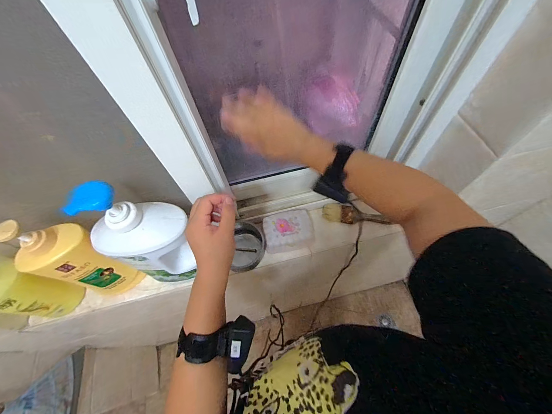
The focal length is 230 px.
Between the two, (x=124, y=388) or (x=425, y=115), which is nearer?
(x=425, y=115)

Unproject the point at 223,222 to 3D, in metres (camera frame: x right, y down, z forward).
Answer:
(-0.067, 0.021, 0.301)

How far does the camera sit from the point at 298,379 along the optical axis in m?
0.271

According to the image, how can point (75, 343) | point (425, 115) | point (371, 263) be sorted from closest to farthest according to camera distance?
point (425, 115), point (371, 263), point (75, 343)

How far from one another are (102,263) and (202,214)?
0.252m

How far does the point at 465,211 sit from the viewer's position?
11.12 inches

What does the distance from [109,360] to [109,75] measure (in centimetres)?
118.8

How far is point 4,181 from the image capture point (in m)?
0.474

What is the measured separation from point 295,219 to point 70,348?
92.9cm

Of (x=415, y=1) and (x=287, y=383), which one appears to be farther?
(x=415, y=1)

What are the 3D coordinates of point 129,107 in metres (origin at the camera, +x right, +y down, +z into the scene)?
(-0.160, -0.109, 0.255)

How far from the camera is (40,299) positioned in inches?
16.82

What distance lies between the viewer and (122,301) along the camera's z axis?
0.499 meters

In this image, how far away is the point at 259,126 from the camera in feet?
1.261

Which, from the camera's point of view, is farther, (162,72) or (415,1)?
(415,1)

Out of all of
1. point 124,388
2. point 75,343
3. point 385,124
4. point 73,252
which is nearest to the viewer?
point 73,252

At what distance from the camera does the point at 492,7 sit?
28.1 centimetres

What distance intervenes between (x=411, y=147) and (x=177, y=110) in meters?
0.437

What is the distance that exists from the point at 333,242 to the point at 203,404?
0.372m

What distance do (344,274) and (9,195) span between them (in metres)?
0.838

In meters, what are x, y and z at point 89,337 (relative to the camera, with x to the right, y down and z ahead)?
(-0.704, 0.492, 0.881)

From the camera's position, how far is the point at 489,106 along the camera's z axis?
0.341 m

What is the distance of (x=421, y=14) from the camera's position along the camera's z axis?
31.6 cm
